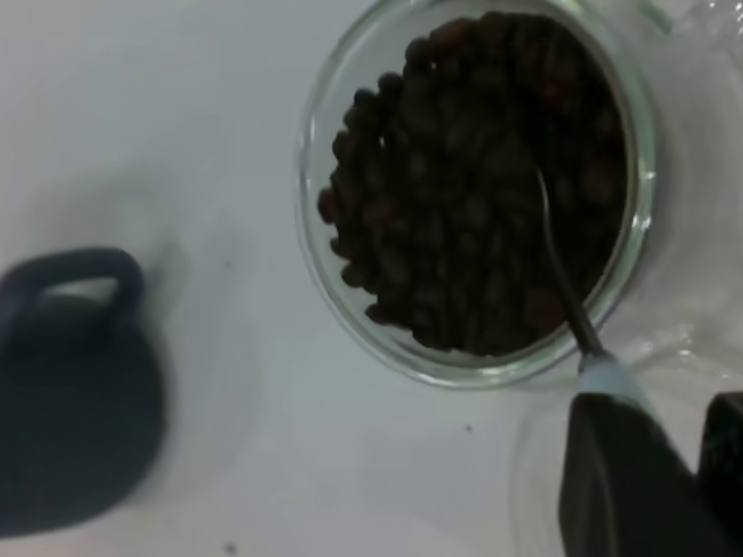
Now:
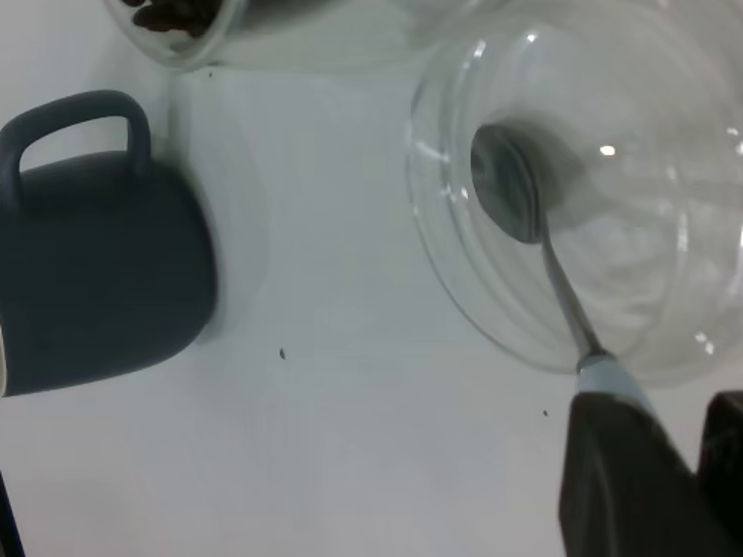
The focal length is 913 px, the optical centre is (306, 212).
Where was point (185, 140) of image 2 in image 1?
[164, 305]
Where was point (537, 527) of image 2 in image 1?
out of view
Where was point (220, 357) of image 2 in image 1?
[131, 525]
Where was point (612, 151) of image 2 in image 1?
hidden
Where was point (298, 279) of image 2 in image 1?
[278, 485]
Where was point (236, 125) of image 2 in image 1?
[245, 318]
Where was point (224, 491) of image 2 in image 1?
out of view
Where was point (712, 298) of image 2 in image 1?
out of view
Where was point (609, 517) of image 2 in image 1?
on the gripper
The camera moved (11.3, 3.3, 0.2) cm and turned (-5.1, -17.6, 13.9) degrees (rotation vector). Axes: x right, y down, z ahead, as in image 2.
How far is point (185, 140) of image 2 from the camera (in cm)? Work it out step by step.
In image 1: (164, 305)
Lens distortion: small
With the camera's turn undone = (164, 305) rotated by (5.1, 17.6, -13.9) degrees = (461, 221)
Parallax in x = 461 - 185 = 276 px
Pixels from centre = 461 - 306 = 155 px
Depth = (focal length · move right - pixels from centre · move ahead) / parallax = (913 · 11.3 - 155 · 0.2) / 276 = (10316.9 - 31) / 276 = 10285.9 / 276 = 37.3 cm
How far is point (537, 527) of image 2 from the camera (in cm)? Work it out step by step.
In image 1: out of view, so can't triangulate
Depth by eye ≈ 23.9 cm
